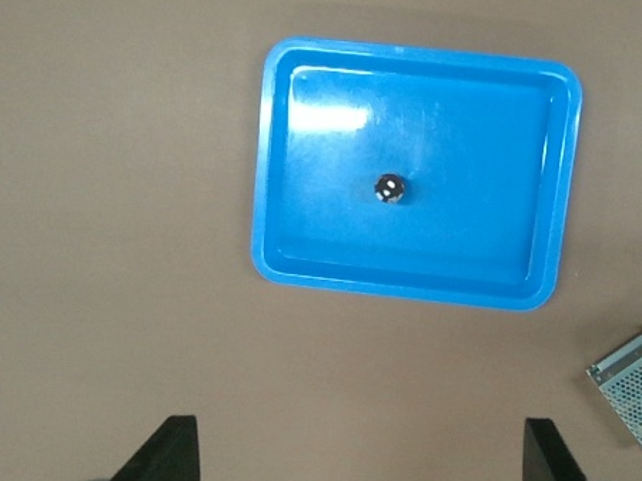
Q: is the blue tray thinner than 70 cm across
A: Yes.
